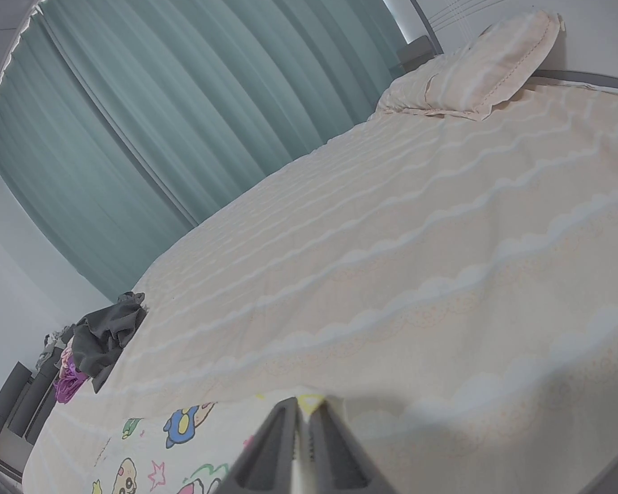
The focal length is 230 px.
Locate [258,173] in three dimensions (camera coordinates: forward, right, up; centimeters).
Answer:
(140.4, -30.6, 45.6)

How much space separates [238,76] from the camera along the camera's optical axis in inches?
44.28

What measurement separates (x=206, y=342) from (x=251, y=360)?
99 mm

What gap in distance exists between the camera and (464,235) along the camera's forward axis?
0.171 meters

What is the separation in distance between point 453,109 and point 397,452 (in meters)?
0.591

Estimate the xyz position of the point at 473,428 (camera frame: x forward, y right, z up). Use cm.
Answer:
(7.3, 7.8, -7.9)

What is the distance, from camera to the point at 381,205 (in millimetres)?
284

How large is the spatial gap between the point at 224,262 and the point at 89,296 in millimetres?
2520

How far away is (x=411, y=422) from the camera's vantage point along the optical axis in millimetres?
91

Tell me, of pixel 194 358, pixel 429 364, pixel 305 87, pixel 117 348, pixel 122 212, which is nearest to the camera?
pixel 429 364

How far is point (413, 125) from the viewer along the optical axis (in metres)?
0.505

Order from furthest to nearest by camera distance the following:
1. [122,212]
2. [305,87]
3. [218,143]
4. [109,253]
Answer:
[109,253] > [122,212] > [218,143] > [305,87]

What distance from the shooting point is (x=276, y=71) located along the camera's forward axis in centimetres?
112.3

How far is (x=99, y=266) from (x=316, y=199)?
8.027 ft

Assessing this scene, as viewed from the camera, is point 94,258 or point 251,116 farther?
point 94,258

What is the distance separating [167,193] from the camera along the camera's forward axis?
143.3 centimetres

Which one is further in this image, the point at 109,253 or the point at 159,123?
the point at 109,253

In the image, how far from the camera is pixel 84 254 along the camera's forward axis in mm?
1684

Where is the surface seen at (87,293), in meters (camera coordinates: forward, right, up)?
(1.770, -2.299, -0.399)

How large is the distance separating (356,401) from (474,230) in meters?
0.159

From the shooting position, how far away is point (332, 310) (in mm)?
186

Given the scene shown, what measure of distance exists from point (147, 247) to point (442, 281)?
207.8 centimetres

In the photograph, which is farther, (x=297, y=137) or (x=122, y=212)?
(x=122, y=212)
